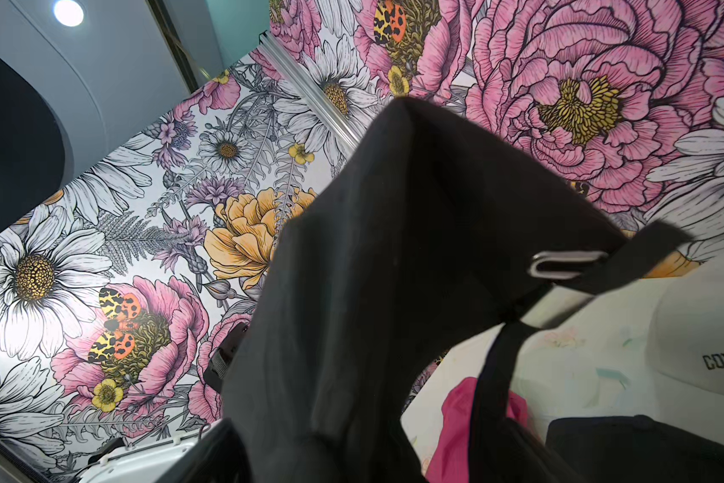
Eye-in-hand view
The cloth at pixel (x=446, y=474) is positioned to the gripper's right.
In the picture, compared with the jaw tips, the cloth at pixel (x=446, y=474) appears lower.
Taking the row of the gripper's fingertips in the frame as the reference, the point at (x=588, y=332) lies above it.
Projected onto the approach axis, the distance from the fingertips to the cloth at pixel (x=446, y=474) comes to 20.0 centimetres.
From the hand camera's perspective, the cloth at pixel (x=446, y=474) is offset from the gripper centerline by 38.0 centimetres down.
